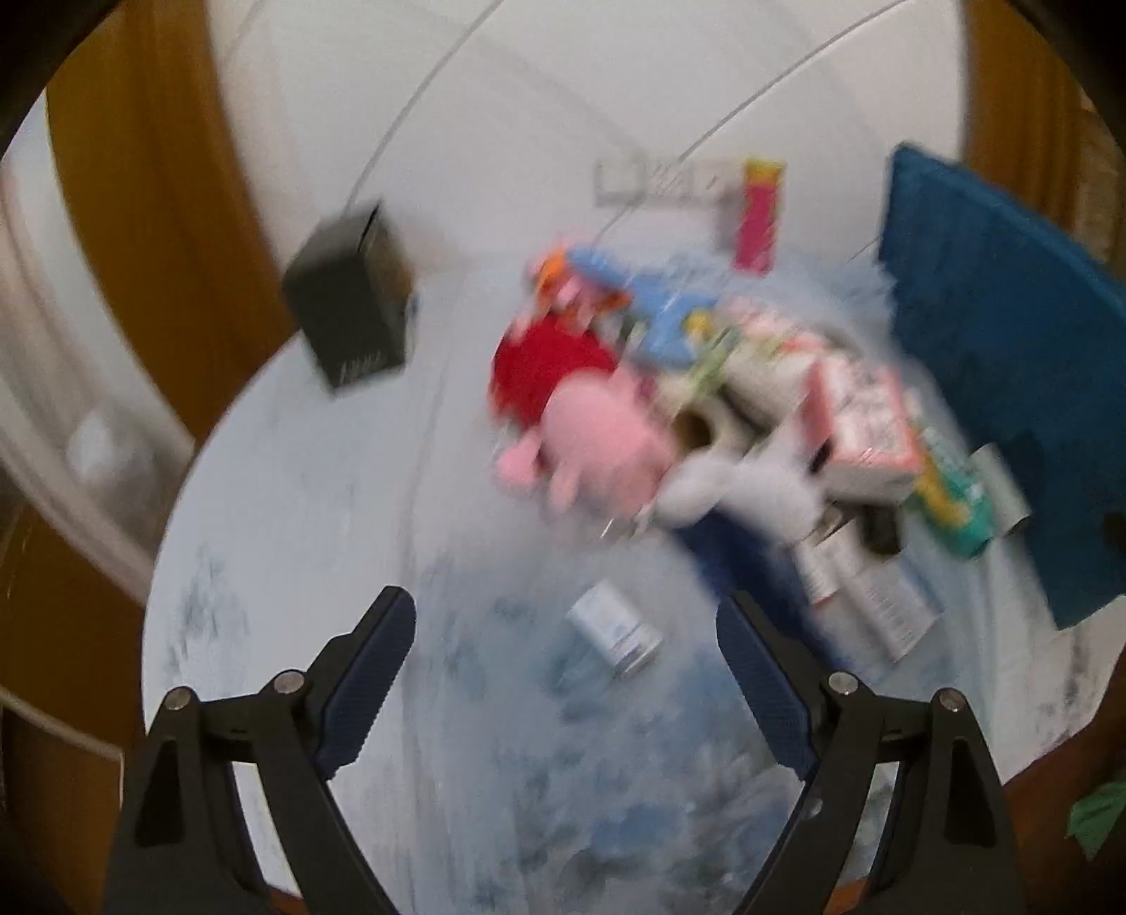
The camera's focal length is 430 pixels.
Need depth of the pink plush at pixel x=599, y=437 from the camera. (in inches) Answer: 10.7 inches.
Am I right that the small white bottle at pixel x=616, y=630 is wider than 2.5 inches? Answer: No.
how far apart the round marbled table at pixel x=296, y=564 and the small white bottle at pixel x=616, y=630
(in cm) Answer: Around 29.7 centimetres, point to point.
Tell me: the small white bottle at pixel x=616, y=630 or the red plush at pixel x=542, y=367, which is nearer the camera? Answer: The small white bottle is nearer the lens.
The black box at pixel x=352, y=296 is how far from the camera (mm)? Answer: Roughly 426 millimetres from the viewpoint.
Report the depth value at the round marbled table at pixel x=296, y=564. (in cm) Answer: Around 34.7 centimetres.
